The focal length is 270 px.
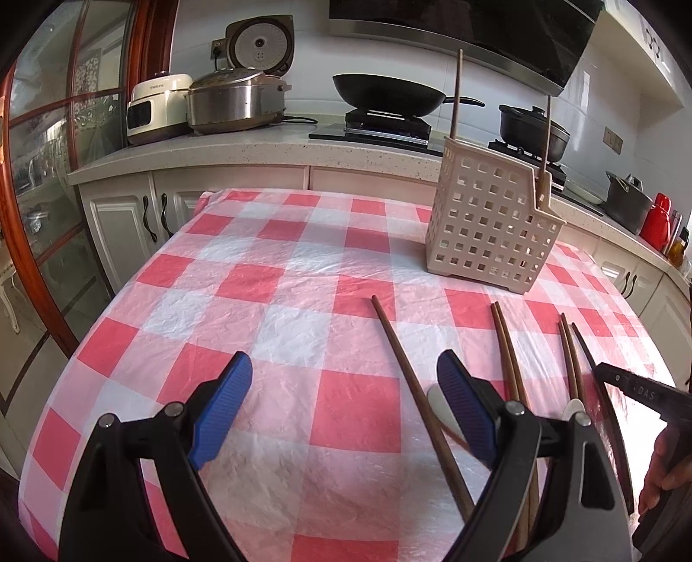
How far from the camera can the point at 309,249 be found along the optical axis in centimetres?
30.7

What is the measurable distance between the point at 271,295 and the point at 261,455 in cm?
14.3

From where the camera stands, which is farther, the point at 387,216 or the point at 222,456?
the point at 387,216

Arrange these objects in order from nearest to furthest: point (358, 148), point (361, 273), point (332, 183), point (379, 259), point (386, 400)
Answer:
point (386, 400)
point (361, 273)
point (379, 259)
point (358, 148)
point (332, 183)

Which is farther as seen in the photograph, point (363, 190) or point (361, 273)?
point (363, 190)

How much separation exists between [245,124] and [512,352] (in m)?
0.749

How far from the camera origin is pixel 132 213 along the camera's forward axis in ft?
1.690

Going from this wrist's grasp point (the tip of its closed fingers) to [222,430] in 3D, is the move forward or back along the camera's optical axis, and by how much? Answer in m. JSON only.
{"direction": "back", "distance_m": 0.052}

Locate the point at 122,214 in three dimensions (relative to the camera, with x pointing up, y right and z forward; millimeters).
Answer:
(190, -605, 519)

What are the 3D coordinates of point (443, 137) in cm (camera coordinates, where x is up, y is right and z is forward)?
(54.5, 36.4, 83.5)

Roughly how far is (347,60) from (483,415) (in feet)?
3.513

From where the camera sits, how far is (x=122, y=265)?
630 mm

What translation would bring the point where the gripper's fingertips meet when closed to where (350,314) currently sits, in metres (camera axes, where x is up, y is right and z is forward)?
(0.008, 0.005, 0.099)

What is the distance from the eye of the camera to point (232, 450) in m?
0.126

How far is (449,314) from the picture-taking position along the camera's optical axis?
241mm

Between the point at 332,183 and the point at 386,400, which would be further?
the point at 332,183

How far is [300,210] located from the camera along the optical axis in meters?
0.397

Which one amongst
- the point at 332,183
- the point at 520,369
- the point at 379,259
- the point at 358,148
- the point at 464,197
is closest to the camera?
the point at 520,369

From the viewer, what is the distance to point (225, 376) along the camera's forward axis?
91mm

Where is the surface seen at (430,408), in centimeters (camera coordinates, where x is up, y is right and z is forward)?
(-8.4, 5.8, 16.0)

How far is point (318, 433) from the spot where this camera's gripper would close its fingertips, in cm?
6.0

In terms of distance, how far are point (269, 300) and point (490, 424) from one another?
205 millimetres

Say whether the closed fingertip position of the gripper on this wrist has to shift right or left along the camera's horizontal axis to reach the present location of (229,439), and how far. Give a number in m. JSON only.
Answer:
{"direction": "left", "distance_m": 0.070}

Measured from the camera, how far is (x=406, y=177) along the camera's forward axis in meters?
0.432

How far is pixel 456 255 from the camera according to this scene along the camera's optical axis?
27.2 centimetres

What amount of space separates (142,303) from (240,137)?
441 millimetres

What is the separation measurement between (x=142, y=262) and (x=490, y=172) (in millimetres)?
828
